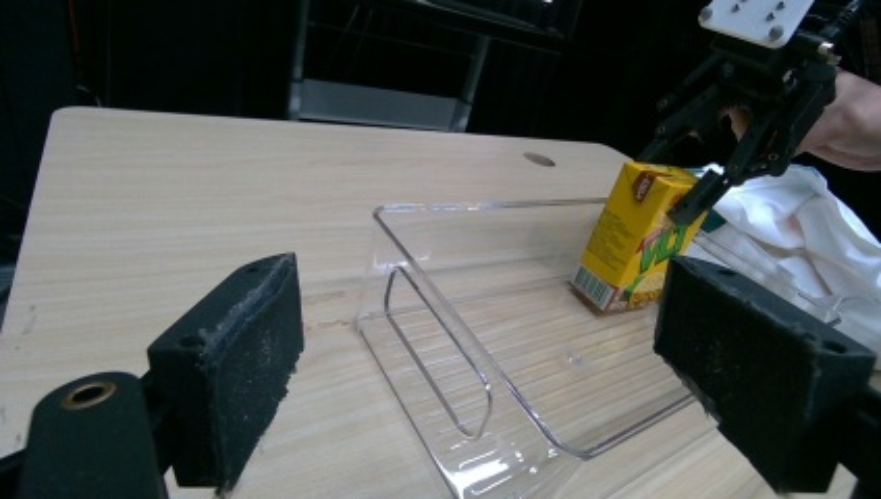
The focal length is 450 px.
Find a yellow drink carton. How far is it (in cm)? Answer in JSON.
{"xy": [636, 238], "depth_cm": 31.6}
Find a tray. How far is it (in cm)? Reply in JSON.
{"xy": [530, 381], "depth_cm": 28.2}
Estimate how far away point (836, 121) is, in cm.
31.8
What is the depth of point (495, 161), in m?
0.604
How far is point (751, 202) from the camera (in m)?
0.433
